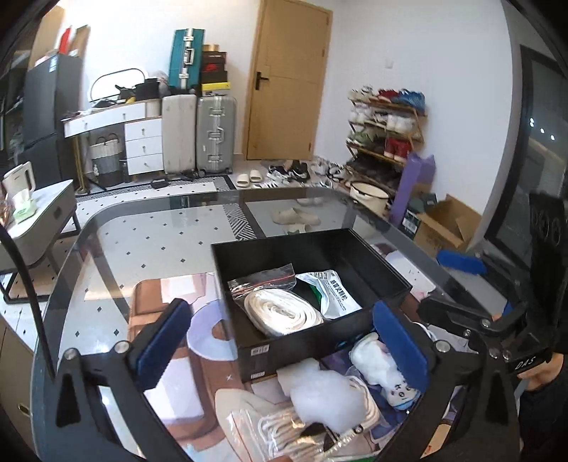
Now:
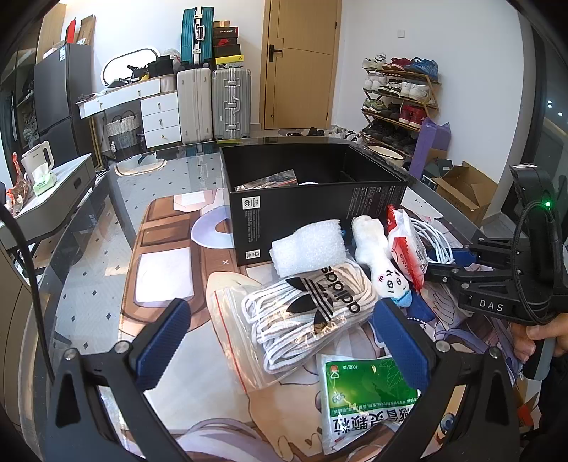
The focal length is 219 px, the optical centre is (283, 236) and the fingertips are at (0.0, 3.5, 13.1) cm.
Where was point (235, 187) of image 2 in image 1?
[229, 282]
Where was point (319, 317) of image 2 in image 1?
[328, 439]
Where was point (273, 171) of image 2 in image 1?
[270, 264]
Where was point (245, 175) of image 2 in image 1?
[238, 269]
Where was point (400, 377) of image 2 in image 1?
out of view
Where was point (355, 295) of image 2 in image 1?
[360, 419]
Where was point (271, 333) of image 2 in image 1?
[287, 452]
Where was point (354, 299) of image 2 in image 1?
[358, 423]
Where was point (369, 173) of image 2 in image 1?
[369, 263]
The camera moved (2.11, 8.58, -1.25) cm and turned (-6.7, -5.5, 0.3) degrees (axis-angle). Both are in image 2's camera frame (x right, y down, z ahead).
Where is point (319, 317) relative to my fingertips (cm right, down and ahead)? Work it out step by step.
Same point in image 1: (328, 439)
Lens distortion: too large to triangulate
Depth ≈ 13.3 cm
Right of the camera ≈ 2.4 cm
Down from the camera ≈ 5.2 cm
Offset = (right, down, depth) - fingertips = (2.4, 5.2, 13.3) - (0.0, 3.5, 13.1) = (2.4, 1.7, 0.2) cm
Between the fingers? maybe
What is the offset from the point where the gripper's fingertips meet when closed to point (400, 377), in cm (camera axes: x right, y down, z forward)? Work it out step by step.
Same point in image 1: out of view, so can't triangulate
Depth ≈ 10.8 cm
Right of the camera ≈ 7.9 cm
Down from the camera ≈ 9.5 cm
Offset = (right, down, depth) - fingertips = (7.9, 9.5, 10.8) - (0.0, 3.5, 13.1) = (7.9, 6.0, -2.3) cm
Between the fingers? no
